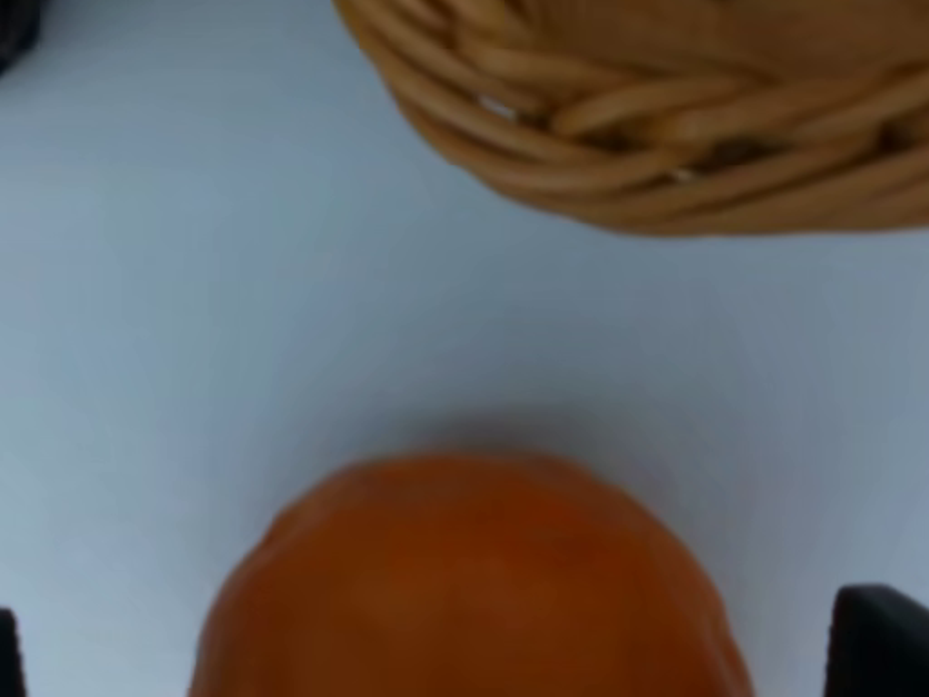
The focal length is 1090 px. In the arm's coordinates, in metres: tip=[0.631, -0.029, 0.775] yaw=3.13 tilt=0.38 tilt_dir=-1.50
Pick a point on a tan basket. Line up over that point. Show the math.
Tan basket: at (592, 95)
Going straight down, the gripper lands at: (428, 656)
Gap right in the picture ~ 0.017 m
Gap up in the picture ~ 0.060 m
Picture right, in the arm's axes = (cos(yaw), sin(yaw)) = (cos(3.13), sin(3.13)) = (-1.000, 0.012)
Picture up, in the arm's axes = (-sin(yaw), cos(yaw)) = (-0.012, -1.000)
Move = gap right * picture right + gap up * picture up = 0.017 * (-1.000, 0.012) + 0.060 * (-0.012, -1.000) = (-0.018, -0.060) m
New position = tip + move = (0.631, -0.029) + (-0.018, -0.060) = (0.613, -0.089) m
Distance to move = sqrt((-0.018)**2 + (-0.060)**2) = 0.063 m
Lined up to begin with (within 0.02 m)? 0.063 >= 0.02, so no
